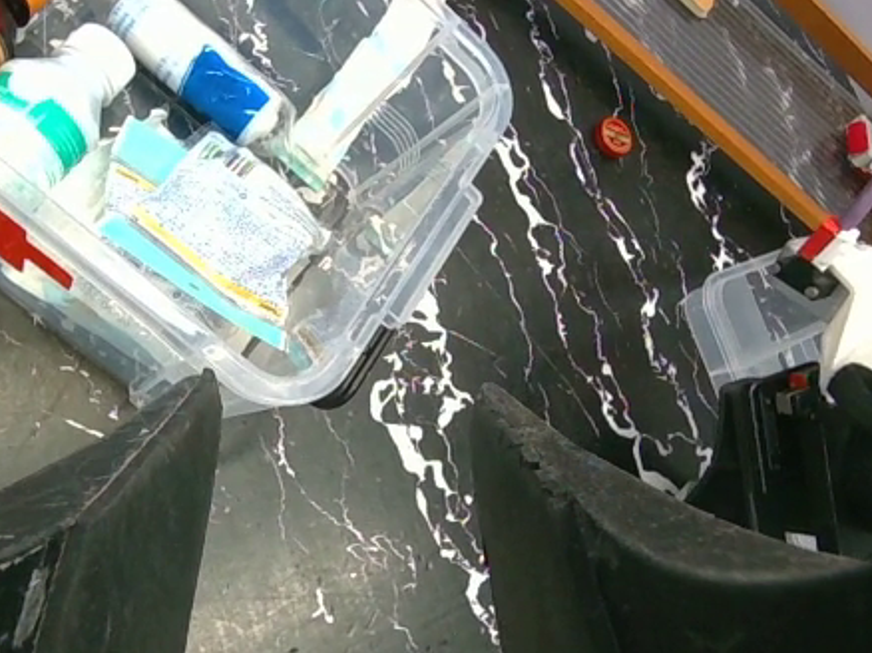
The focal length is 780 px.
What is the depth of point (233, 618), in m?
0.322
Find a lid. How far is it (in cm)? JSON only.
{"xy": [96, 44], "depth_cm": 31.6}
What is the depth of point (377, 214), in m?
0.331
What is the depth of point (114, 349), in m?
0.300
